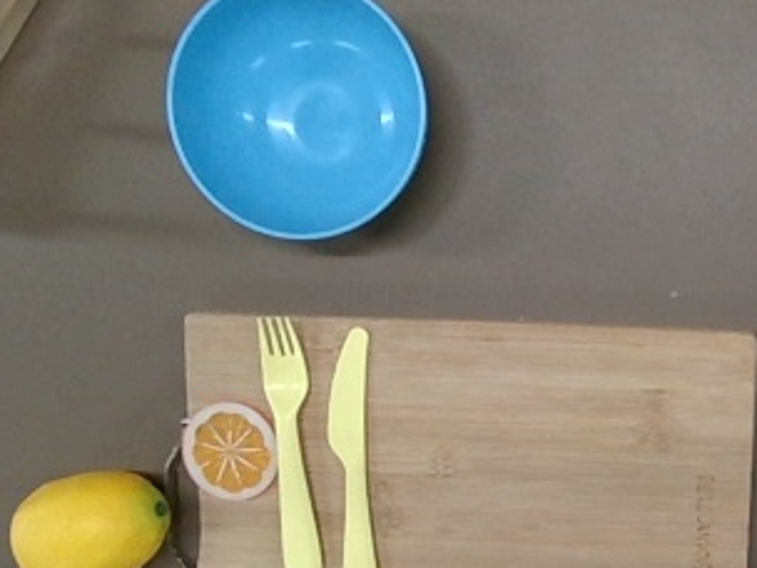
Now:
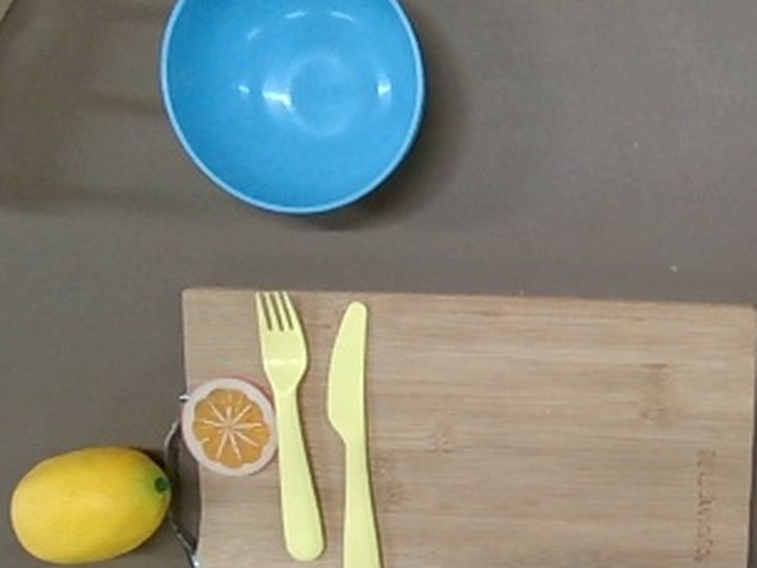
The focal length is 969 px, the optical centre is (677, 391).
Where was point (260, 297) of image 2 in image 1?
[262, 322]
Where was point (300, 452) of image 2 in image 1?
[299, 476]
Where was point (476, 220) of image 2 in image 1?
[477, 246]
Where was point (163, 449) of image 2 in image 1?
[163, 473]
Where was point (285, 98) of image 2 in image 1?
[288, 126]
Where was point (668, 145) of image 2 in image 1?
[668, 173]
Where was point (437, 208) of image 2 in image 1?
[438, 234]
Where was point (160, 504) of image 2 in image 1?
[160, 528]
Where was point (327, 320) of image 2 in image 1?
[328, 344]
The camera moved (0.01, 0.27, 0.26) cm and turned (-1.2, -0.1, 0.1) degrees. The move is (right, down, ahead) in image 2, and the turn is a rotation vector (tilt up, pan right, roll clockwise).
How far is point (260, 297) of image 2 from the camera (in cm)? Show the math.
In image 1: (262, 322)
Lens distortion: small
With the camera's turn undone = (262, 322) rotated by (1.2, 0.1, -0.1) degrees = (263, 302)
Disparity in y = 302 - 297 = 5 px, too small to triangulate
Estimated depth ~ 54.2 cm
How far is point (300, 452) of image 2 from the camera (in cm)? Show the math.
In image 1: (299, 476)
Lens distortion: small
With the camera's turn undone = (299, 476) rotated by (1.2, 0.1, -0.1) degrees = (302, 456)
Disparity in y = 456 - 452 = 4 px, too small to triangulate
Estimated depth ~ 55.6 cm
